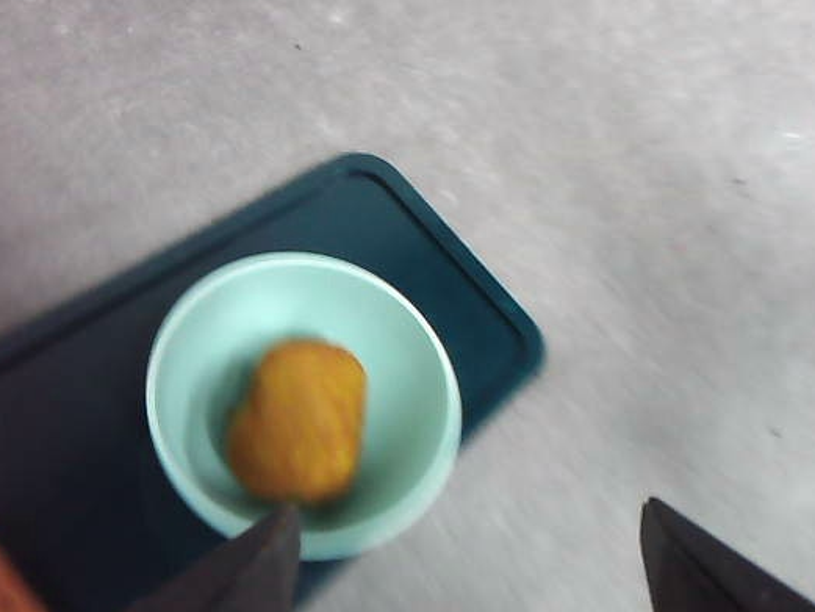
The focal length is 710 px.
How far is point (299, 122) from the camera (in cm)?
40.4
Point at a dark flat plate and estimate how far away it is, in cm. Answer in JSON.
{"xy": [432, 274], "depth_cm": 39.6}
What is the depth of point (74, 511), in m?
0.282
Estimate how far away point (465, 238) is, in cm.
41.8
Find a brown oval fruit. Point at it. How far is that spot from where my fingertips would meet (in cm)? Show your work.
Where the fingertips would meet: pixel (479, 522), depth ≈ 12.3 cm
Brown oval fruit: pixel (297, 421), depth ≈ 29.0 cm
Forward = object depth − fingertip depth = 29.0 − 12.3 = 16.7 cm
Right of the fingertips ≈ -7.3 cm
Down from the fingertips ≈ -0.1 cm
Straight-line distance = √(forward² + right² + down²) = √(16.7² + (-7.3)² + (-0.1)²) = 18.2 cm
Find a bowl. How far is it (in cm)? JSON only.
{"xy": [213, 343], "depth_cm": 30.8}
